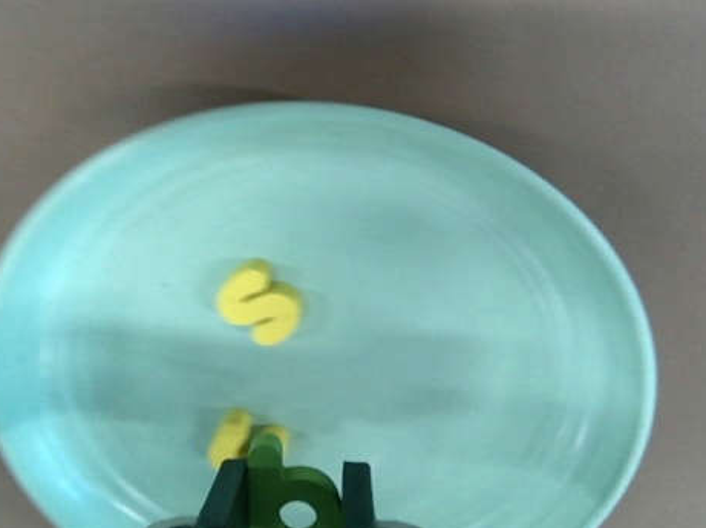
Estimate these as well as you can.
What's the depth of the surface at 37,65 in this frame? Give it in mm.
154 millimetres.

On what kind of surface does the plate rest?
The plate rests on a plain, greyish-brown surface.

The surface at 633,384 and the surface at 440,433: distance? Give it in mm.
65 millimetres.

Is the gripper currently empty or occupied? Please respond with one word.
Occupied

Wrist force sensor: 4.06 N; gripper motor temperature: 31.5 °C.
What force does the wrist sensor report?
4.06 N

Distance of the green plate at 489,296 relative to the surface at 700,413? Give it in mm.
92 millimetres.

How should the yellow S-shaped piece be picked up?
Grasp it gently by its sides.

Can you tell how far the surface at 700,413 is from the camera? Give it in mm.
202 millimetres.

